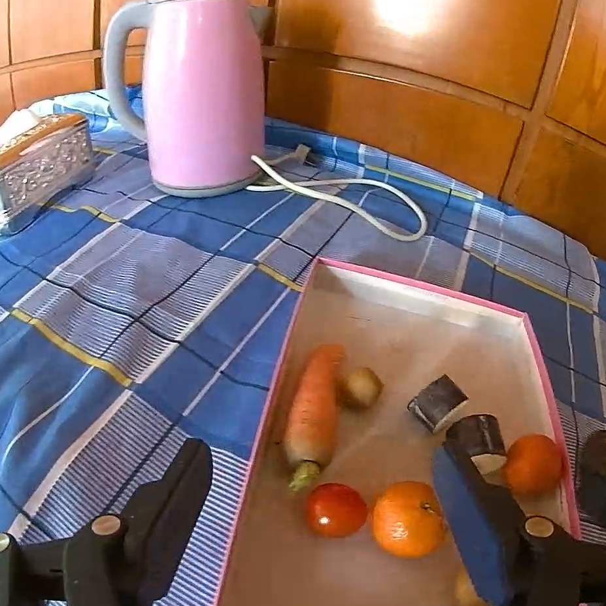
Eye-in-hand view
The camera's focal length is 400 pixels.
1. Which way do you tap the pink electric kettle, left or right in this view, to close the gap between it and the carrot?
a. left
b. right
b
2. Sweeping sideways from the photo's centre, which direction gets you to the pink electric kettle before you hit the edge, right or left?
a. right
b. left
b
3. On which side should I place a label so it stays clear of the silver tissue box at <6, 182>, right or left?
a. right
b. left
a
